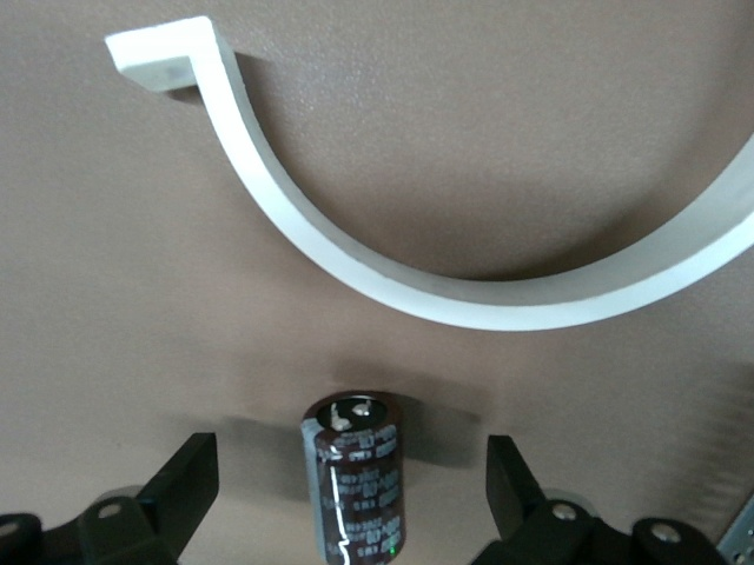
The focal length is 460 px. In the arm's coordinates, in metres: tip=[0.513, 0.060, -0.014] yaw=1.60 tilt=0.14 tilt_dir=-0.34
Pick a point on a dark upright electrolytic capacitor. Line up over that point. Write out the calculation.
Dark upright electrolytic capacitor: at (354, 471)
Where the gripper would land: (352, 460)
Error right in the picture ≈ 0.005 m
Error up in the picture ≈ 0.018 m, after correcting for the viewing angle (in raw pixels, the point is below the landing spot)
Picture right, in the arm's axes = (cos(yaw), sin(yaw)) = (cos(1.60), sin(1.60)) = (-0.029, 1.000)
Picture up, in the arm's axes = (-sin(yaw), cos(yaw)) = (-1.000, -0.029)
Move = error right × picture right + error up × picture up = 0.005 × (-0.029, 1.000) + 0.018 × (-1.000, -0.029) = (-0.018, 0.004) m
Goal = tip + move = (0.513, 0.060) + (-0.018, 0.004) = (0.495, 0.064) m
Distance to move = √((-0.018)² + 0.004²) = 0.018 m
Lined up already (within 0.02 m)? 0.018 < 0.02, so yes
